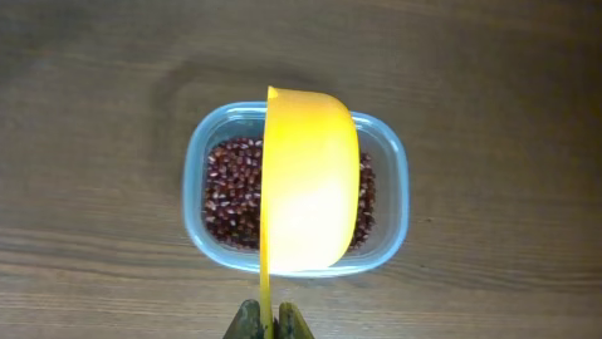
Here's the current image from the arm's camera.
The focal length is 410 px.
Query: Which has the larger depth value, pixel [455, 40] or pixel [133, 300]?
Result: pixel [455, 40]
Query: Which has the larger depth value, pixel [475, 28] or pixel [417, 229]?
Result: pixel [475, 28]
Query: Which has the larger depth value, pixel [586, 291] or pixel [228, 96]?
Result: pixel [586, 291]
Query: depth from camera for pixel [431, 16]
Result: 43 cm
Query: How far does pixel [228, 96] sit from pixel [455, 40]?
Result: 25 cm
